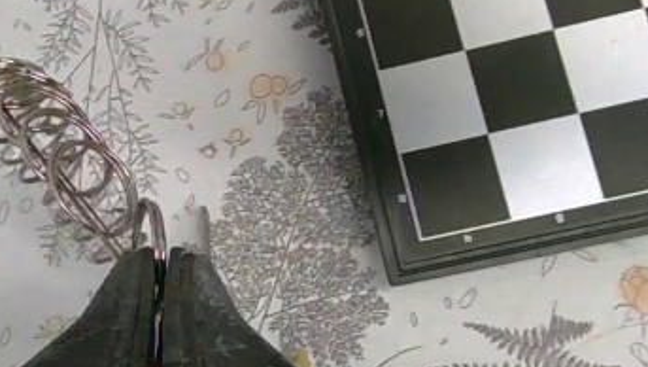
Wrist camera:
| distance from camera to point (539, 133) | 339 mm. |
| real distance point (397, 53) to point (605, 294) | 128 mm. |
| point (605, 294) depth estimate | 351 mm. |
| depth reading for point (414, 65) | 342 mm. |
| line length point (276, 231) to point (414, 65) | 90 mm. |
